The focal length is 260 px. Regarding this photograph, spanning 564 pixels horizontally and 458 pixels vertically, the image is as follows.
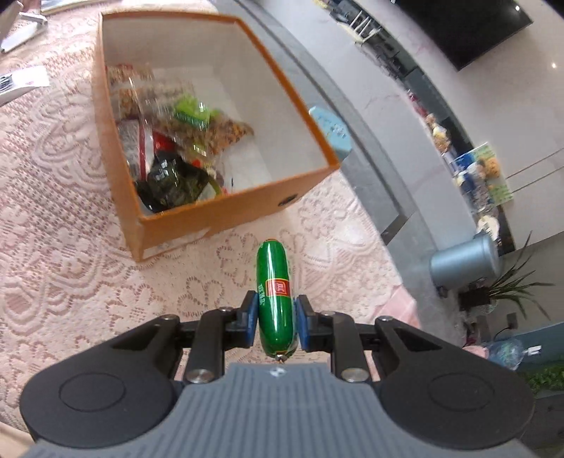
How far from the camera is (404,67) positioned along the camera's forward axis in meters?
1.310

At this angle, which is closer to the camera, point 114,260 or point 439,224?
point 114,260

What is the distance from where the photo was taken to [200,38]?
29.8 centimetres

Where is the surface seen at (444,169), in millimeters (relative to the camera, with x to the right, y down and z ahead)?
(910, -385, 1222)

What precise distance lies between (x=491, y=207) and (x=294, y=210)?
155.3 centimetres

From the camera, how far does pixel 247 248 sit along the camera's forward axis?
0.315 m

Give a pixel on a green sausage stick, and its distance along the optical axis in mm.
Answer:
(275,296), 136 mm

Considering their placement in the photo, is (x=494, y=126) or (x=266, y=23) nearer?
(x=494, y=126)

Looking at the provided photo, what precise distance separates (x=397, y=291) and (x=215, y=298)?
33.6cm

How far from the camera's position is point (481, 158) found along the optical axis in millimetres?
1186

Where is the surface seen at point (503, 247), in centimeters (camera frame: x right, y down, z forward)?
(150.2, 5.8, 129.6)

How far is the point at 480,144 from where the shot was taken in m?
1.181

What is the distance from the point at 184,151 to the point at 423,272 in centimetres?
136.9

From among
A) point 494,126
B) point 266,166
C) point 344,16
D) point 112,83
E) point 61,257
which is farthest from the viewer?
point 344,16

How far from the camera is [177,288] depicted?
25.7cm

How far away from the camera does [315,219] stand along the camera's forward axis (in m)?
0.389

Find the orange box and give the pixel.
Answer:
[211,218]

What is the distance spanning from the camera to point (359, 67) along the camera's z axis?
1281 millimetres

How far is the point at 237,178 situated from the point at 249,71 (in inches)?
6.35
